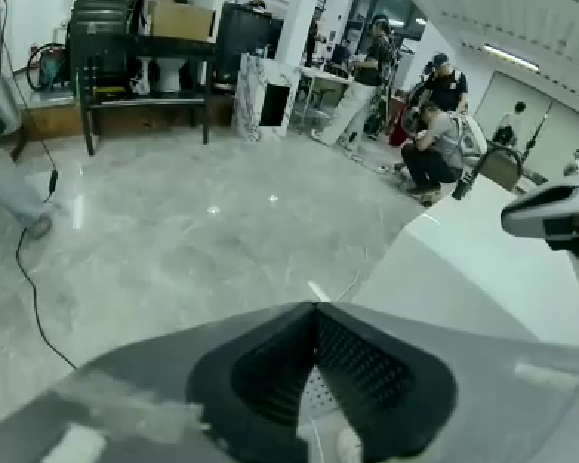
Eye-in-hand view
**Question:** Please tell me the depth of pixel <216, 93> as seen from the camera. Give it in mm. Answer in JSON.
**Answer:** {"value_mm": 2126}

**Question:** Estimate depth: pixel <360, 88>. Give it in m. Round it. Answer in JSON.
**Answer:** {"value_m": 2.02}

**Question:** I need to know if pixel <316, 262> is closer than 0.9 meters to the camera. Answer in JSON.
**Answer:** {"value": false}

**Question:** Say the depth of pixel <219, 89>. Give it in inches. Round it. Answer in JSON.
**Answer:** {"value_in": 85}

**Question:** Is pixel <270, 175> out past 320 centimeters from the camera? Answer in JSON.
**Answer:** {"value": false}

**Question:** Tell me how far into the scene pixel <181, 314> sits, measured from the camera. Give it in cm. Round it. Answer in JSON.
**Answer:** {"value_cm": 80}

